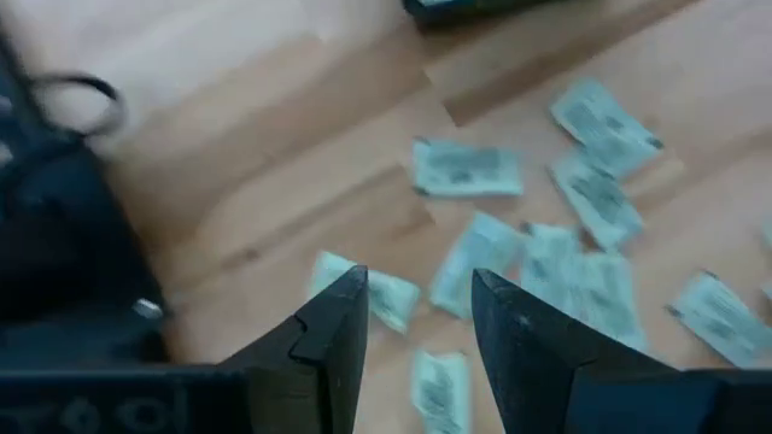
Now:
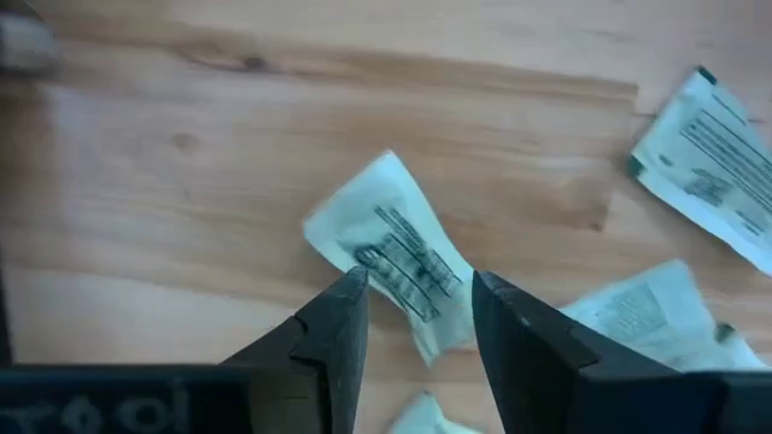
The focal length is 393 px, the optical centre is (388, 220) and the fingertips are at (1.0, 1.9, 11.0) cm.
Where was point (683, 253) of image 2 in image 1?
[476, 208]
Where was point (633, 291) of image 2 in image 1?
[468, 237]
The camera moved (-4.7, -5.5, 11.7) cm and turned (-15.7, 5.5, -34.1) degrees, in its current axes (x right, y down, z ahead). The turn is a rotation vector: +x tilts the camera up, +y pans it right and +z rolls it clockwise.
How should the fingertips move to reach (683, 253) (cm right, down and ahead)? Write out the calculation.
Match in image 1: (476, 208)
Lens distortion: small
With the camera's turn undone = (476, 208) rotated by (15.7, -5.5, 34.1) degrees = (464, 146)
Parallax in x = 464 − 683 = -219 px
Pixels from centre = 464 − 388 = 76 px
Depth = (focal length × move right − pixels from centre × move ahead) / parallax = (393 × (-4.7) − 76 × 11.7) / (-219) = (-1847.1 − 889.2) / (-219) = -2736.3 / (-219) = 12.5 cm
Right of the camera = (x − centre x) × depth / focal length = (683 − 388) × 12.5 / 393 = 9.4 cm
Down from the camera = (y − centre y) × depth / focal length = (253 − 220) × 12.5 / 393 = 1.0 cm
From the fingertips = (right, down, depth) − fingertips = (9.4, 1.0, 12.5) − (1.0, 1.9, 11.0) = (8.4, -0.9, 1.5) cm
Between the fingers? no
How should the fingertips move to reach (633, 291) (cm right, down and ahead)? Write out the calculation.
Match in image 1: (468, 237)
Lens distortion: small
With the camera's turn undone = (468, 237) rotated by (15.7, -5.5, 34.1) degrees = (440, 166)
Parallax in x = 440 − 633 = -193 px
Pixels from centre = 440 − 388 = 52 px
Depth = (focal length × move right − pixels from centre × move ahead) / parallax = (393 × (-4.7) − 52 × 11.7) / (-193) = (-1847.1 − 608.4) / (-193) = -2455.5 / (-193) = 12.7 cm
Right of the camera = (x − centre x) × depth / focal length = (633 − 388) × 12.7 / 393 = 7.9 cm
Down from the camera = (y − centre y) × depth / focal length = (291 − 220) × 12.7 / 393 = 2.3 cm
From the fingertips = (right, down, depth) − fingertips = (7.9, 2.3, 12.7) − (1.0, 1.9, 11.0) = (6.9, 0.4, 1.7) cm
Between the fingers? no
